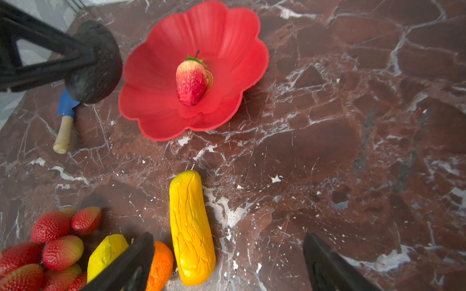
Operator: How far does the arm still need to advance before the fingertips are even with the red scalloped fruit bowl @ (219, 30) in centimetres? Leave out the unit.
Robot: 29.7
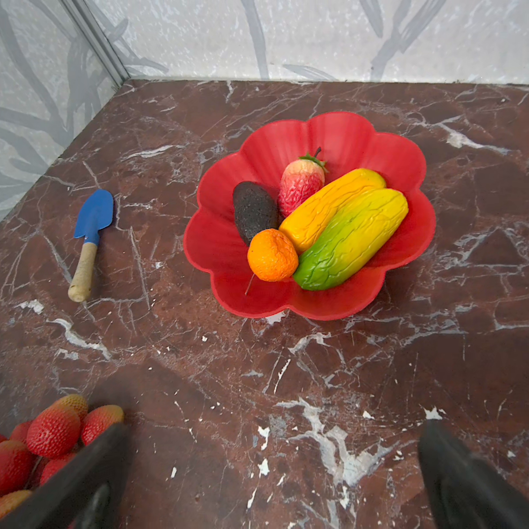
Operator: How far does the arm still need to advance before the fingertips are even with the red scalloped fruit bowl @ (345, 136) in centimetres? Leave out the unit.
Robot: 31.9
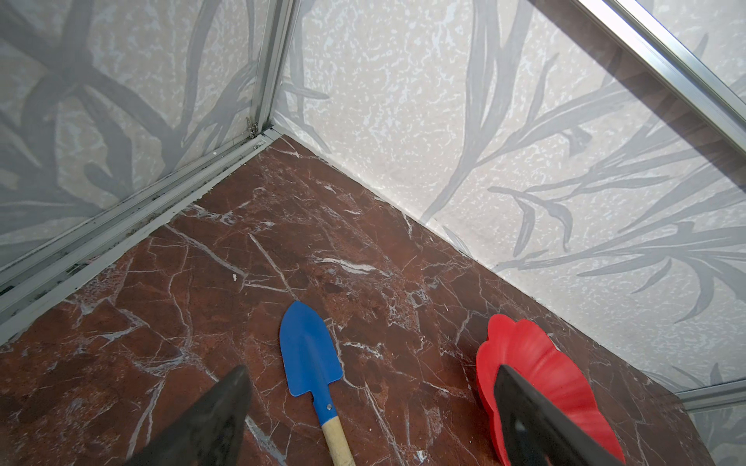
Operator: How far does the arm still need to advance before the fingertips are even with the whole blue toy shovel in centimetres? Leave out the unit.
Robot: 14.8
